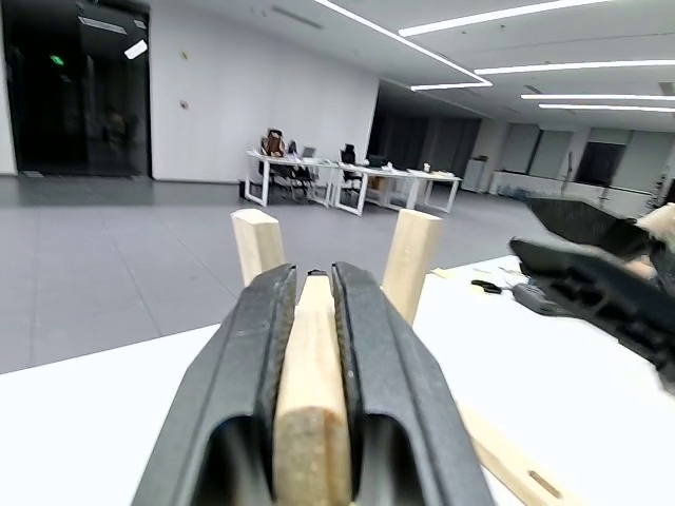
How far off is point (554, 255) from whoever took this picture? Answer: 16.2 centimeters.
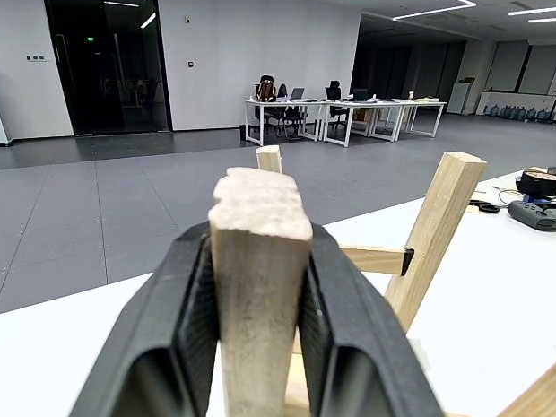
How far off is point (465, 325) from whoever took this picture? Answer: 37.0 centimeters.
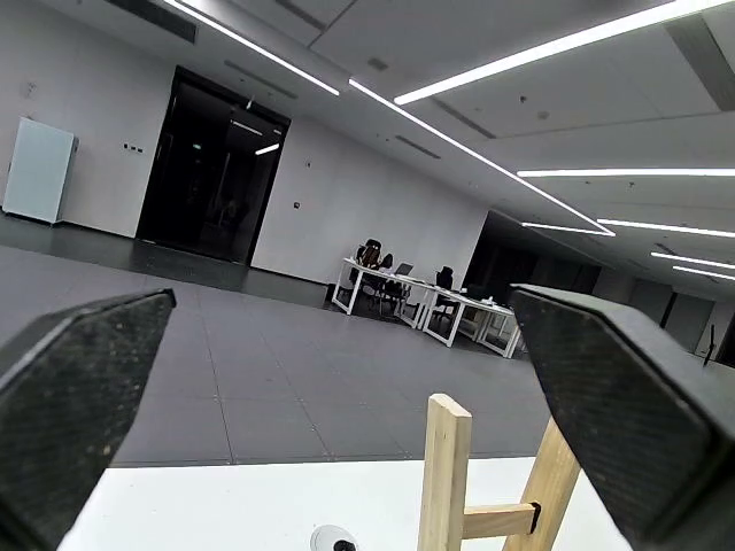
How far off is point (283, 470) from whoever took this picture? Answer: 48.4 centimeters.
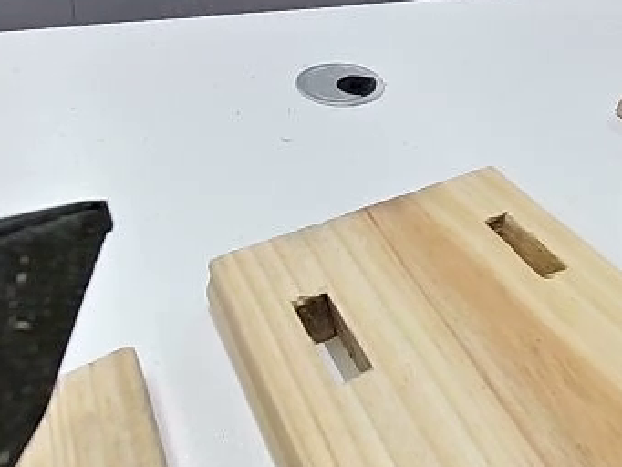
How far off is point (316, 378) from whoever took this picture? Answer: 17.7 centimeters.
